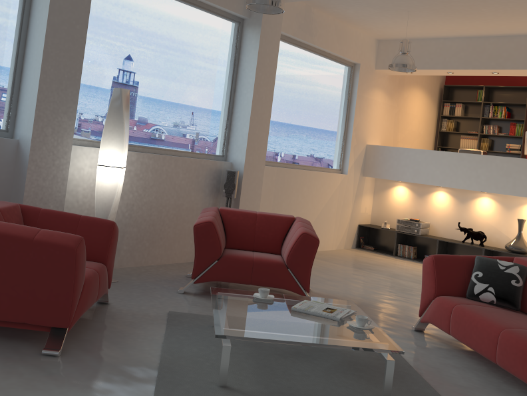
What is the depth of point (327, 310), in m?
4.045
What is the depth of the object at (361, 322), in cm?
380.0
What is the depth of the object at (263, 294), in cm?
425.8
